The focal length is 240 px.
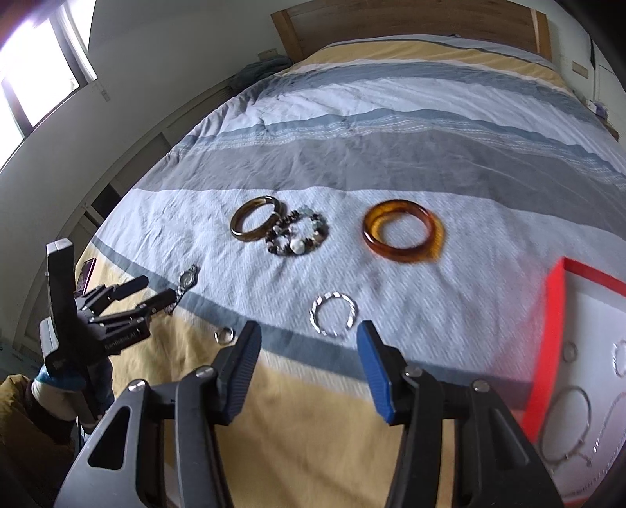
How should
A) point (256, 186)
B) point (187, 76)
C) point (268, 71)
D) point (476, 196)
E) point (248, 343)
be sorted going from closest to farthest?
point (248, 343), point (476, 196), point (256, 186), point (187, 76), point (268, 71)

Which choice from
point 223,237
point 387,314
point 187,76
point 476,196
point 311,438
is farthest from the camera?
point 187,76

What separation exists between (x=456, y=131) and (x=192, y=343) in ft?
1.553

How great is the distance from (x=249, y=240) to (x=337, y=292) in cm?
13.4

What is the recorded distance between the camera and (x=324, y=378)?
16.8cm

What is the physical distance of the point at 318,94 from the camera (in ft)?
1.901

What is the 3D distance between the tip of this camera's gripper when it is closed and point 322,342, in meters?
0.065

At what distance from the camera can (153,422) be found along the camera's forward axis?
5.5cm

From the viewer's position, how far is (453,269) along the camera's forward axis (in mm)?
183

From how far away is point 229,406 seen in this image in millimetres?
66

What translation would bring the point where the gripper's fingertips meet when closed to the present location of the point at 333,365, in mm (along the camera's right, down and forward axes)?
(17, 42, 43)

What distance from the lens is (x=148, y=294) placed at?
28.2cm

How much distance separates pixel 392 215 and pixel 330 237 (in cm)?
7.0

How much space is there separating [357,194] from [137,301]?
1.086ft

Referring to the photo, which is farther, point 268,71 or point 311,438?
point 268,71

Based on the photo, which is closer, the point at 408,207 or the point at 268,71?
the point at 408,207

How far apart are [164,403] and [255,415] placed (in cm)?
12.9

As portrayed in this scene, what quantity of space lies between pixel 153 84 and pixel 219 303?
5.026ft

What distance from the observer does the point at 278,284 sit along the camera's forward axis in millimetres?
233

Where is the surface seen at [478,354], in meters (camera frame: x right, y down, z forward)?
(0.125, 0.068, 0.137)

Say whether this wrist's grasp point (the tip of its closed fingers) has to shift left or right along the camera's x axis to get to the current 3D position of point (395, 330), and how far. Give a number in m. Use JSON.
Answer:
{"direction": "right", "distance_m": 0.064}

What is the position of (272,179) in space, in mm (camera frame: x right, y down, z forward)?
(-57, -129, 352)

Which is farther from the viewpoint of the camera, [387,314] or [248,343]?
[387,314]

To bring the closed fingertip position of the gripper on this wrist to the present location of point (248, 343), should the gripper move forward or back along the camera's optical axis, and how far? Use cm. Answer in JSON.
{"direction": "back", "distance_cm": 3.0}

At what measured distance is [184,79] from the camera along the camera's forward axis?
1.066 m

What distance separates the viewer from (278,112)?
1.852 ft

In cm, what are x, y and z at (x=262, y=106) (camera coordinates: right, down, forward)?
(-15.9, -53.0, 67.5)
